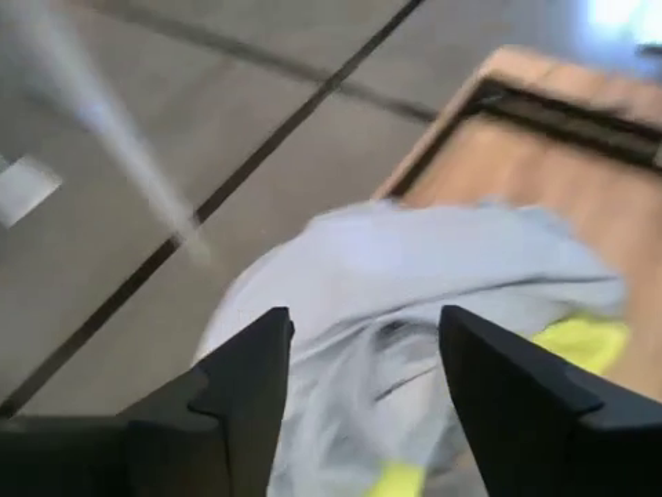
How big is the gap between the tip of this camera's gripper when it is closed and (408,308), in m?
0.379

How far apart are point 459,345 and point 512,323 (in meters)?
0.425

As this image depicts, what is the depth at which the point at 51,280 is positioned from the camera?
174.2 cm

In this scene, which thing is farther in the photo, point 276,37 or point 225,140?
point 276,37

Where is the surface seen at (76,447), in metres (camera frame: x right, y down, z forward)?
(-0.020, 0.016, 0.035)

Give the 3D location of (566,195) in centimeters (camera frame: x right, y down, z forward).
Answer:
(33.5, -7.6, 63.6)

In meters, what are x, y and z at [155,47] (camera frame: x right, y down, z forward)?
(-1.023, -1.167, 2.586)

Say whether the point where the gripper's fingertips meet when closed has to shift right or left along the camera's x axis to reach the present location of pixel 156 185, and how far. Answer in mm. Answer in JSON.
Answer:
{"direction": "left", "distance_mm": 244}

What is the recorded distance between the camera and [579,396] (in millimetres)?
63

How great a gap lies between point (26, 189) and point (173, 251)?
0.929 m

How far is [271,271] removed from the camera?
54.5 cm

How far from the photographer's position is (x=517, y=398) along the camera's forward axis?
7.2 cm

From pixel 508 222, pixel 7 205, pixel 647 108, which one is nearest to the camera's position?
pixel 508 222

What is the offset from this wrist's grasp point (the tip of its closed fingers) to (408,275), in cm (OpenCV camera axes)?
(7.7, 1.0, 38.6)

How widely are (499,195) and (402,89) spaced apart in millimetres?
1533

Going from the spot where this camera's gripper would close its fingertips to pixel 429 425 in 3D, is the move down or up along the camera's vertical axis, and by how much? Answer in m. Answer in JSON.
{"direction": "down", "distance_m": 0.159}

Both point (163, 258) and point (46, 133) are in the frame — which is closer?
point (163, 258)

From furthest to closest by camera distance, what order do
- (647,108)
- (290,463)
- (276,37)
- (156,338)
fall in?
(276,37) > (156,338) > (647,108) > (290,463)

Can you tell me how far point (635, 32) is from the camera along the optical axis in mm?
2016

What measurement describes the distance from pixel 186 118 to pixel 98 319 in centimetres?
106.5

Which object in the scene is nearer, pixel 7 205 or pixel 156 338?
pixel 156 338

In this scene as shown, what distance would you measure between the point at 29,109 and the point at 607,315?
9.462 feet

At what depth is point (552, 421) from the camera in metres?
0.063

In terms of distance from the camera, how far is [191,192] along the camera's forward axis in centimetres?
188.6

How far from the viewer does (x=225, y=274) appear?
1.622m

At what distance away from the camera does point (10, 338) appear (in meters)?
1.616

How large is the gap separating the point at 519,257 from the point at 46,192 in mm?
2170
